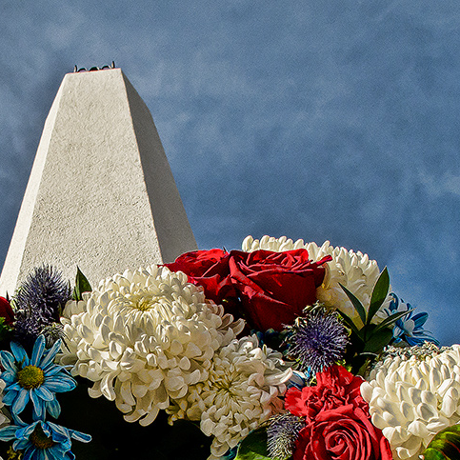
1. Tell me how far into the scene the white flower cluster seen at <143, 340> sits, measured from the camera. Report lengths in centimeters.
49.3
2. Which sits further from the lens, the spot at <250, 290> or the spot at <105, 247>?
spot at <105, 247>
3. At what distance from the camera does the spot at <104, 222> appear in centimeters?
72.8
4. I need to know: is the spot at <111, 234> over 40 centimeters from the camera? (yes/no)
yes
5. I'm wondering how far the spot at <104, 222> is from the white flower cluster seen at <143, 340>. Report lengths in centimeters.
24.8
